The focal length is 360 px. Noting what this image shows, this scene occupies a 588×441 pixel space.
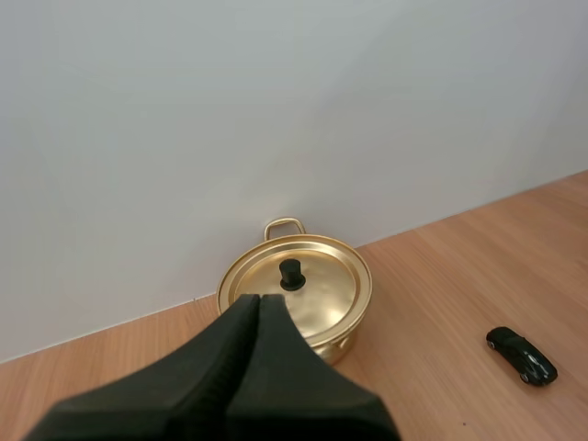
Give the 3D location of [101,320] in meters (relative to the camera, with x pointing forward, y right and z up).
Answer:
(0.465, -0.261, -0.132)

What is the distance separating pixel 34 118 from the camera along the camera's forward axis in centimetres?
32.1

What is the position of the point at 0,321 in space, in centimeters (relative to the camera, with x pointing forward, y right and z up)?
(41.9, -35.5, -12.0)

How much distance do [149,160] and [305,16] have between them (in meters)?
0.216

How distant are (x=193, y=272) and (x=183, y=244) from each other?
47mm

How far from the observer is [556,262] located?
1.539 ft

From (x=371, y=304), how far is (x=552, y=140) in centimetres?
40.8

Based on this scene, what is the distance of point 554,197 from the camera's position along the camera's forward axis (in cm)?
58.8

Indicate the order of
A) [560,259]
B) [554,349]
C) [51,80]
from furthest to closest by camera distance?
1. [560,259]
2. [554,349]
3. [51,80]

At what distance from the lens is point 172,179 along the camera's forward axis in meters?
0.396

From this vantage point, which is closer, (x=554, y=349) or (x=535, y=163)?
(x=554, y=349)

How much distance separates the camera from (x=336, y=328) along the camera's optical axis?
336mm

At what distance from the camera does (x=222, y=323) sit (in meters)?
0.098

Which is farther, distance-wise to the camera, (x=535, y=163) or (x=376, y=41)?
(x=535, y=163)

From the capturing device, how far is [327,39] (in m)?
0.370

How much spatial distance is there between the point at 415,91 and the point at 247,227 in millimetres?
270

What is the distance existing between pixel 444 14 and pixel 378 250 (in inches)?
12.29

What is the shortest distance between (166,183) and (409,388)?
33.5 cm

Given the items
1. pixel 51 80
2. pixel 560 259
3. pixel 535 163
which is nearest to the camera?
pixel 51 80

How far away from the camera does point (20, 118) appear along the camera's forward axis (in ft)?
1.041

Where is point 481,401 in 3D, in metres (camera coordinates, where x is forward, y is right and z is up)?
(0.336, 0.172, -0.173)

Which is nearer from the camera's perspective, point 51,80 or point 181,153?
point 51,80

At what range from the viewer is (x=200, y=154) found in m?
0.392
